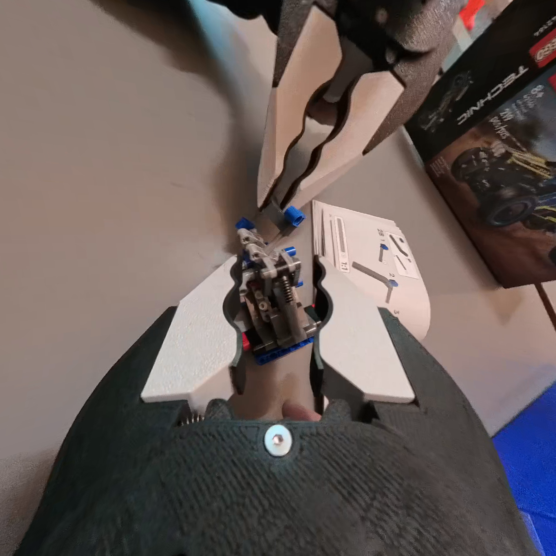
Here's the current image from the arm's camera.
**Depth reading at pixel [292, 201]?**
14.9 centimeters.

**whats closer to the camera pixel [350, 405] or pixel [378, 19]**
Pixel [350, 405].

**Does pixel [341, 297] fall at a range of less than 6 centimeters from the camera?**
Nope.

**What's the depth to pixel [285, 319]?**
14.3 centimeters.

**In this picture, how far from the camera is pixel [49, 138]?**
16.2 centimeters.

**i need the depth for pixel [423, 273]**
26.0 centimeters.

